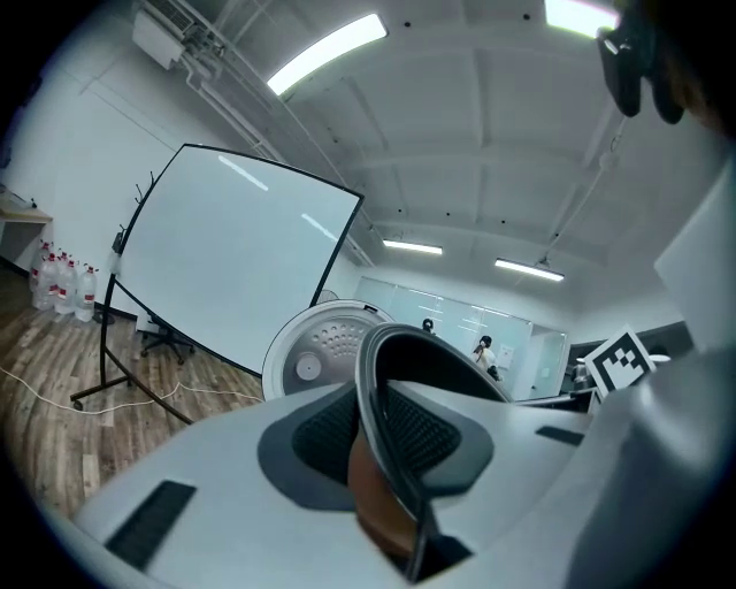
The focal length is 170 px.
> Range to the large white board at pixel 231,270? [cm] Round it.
Close to 58 centimeters.
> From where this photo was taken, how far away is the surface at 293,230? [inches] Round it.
Around 25 inches.
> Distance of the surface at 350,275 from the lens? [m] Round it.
Approximately 4.60 meters.
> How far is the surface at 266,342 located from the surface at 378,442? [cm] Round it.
approx 67 centimeters
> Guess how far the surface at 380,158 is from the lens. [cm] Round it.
Depth: 241 centimeters.
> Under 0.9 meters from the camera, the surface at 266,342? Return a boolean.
true
